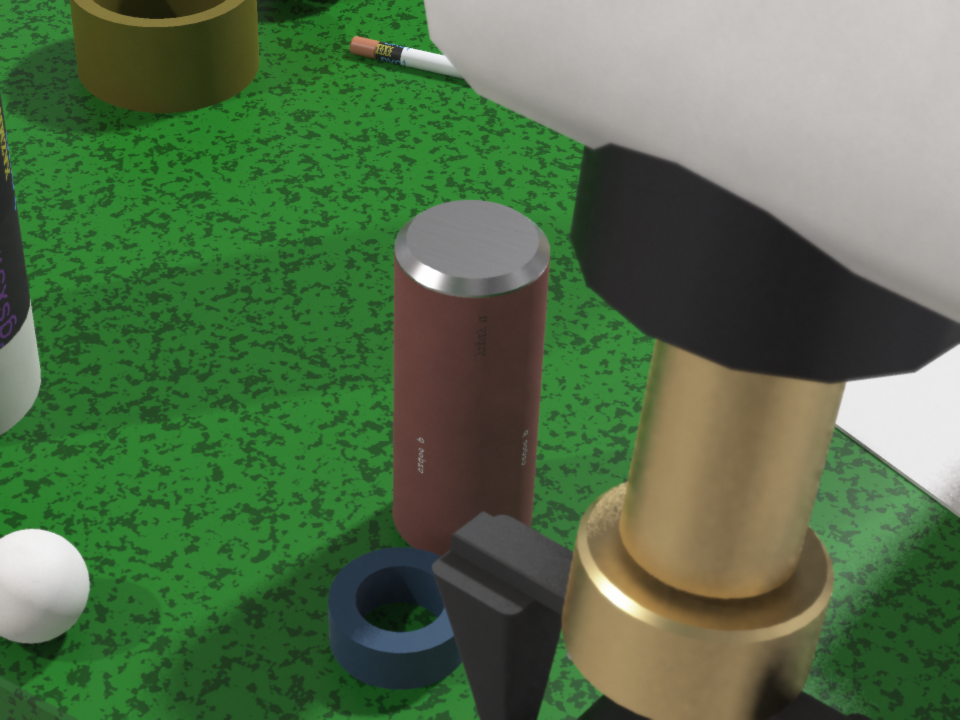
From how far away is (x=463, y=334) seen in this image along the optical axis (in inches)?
25.88

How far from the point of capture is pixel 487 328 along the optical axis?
656 mm

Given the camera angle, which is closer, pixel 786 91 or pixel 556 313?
pixel 786 91

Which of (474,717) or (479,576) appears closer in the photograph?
(479,576)

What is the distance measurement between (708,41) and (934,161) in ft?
0.143

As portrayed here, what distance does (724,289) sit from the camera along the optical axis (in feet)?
1.172

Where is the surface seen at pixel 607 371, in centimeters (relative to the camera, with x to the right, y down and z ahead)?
(5.3, 0.5, 82.2)

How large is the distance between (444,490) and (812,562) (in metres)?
0.279

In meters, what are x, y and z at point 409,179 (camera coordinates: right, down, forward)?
(-0.033, -0.085, 0.926)

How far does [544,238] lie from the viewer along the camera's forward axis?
0.670 meters

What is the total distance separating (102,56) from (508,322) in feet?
1.232

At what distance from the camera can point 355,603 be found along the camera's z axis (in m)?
0.690

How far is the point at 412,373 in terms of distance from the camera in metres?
0.679

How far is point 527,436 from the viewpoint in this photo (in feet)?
2.304

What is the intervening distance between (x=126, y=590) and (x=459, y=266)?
7.10 inches

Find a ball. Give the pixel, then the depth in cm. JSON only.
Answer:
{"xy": [40, 586], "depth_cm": 67.2}

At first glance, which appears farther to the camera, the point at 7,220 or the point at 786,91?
the point at 7,220

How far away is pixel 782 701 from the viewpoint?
43.7cm
